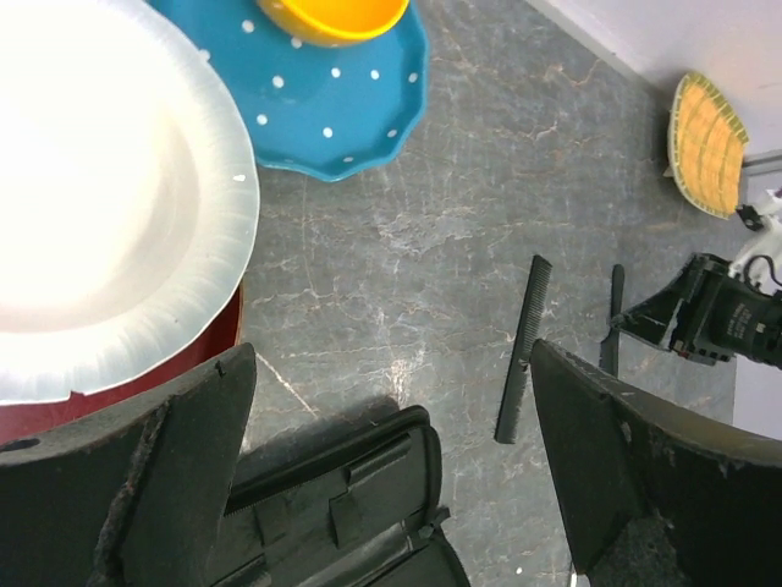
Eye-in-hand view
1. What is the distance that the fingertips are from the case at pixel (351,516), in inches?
Approximately 9.3 in.
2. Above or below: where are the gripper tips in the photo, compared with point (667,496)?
Above.
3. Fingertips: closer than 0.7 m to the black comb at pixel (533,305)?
Yes.
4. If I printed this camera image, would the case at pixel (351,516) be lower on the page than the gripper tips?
Yes.
